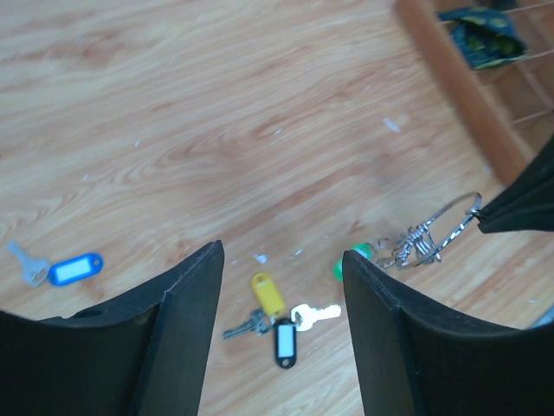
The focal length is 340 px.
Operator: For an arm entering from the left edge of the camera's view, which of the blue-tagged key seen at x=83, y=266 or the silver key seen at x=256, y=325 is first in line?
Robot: The blue-tagged key.
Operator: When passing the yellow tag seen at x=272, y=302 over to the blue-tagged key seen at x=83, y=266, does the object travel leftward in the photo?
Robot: Yes.
